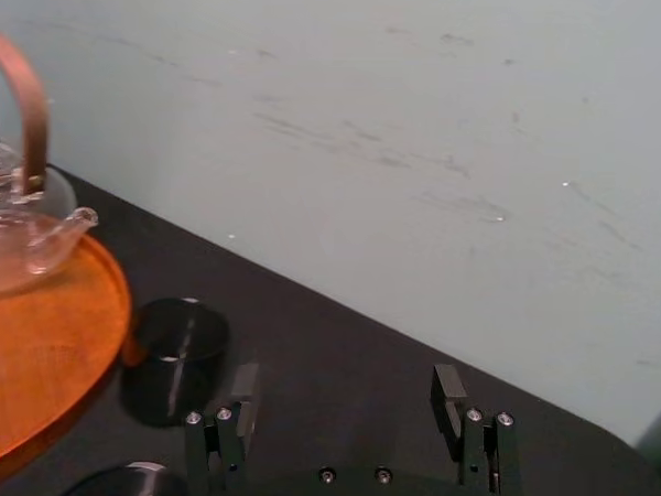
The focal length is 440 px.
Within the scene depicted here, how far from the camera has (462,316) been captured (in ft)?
1.522

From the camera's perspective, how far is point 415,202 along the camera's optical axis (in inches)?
17.44

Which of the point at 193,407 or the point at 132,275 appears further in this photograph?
the point at 132,275

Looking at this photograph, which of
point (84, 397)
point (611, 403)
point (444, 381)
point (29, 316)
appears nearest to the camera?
point (444, 381)

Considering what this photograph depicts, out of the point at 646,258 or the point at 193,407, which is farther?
the point at 646,258

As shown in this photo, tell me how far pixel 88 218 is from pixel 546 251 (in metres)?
0.403

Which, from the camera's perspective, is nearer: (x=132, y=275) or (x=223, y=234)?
(x=132, y=275)

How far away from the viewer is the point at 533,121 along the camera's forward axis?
0.385m

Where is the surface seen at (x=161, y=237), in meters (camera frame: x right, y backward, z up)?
(-0.196, -0.502, 0.012)

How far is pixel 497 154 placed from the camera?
404mm

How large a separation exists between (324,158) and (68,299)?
271 millimetres

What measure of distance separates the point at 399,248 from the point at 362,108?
14.9 cm

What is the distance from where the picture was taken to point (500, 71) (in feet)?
1.249

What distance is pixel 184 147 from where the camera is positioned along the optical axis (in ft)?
1.672

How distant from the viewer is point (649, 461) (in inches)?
17.25

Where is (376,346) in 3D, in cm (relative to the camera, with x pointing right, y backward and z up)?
(4.7, -44.6, -10.1)

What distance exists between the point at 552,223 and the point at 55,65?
0.601 m

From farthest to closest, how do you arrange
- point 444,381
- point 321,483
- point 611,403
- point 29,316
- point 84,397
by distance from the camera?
point 611,403 > point 29,316 > point 84,397 > point 444,381 > point 321,483

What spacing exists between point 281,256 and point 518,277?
25.8 cm

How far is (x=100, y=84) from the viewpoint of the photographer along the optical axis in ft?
1.709

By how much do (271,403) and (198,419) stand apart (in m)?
0.196

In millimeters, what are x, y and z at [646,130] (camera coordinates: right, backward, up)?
(264, -360, 98)

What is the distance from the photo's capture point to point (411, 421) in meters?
0.365
